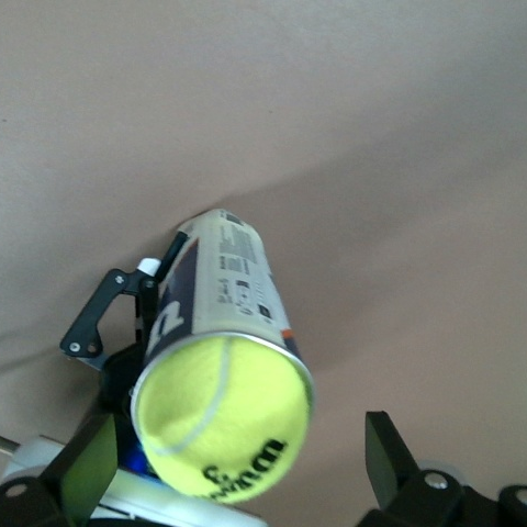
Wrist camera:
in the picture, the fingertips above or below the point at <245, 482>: above
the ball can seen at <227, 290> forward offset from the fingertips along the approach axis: 3.6 centimetres
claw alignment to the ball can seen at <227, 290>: left: 0.8 centimetres; up: 4.5 centimetres
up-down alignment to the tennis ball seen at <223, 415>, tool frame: up: 0.8 centimetres
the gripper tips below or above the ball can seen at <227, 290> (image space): below
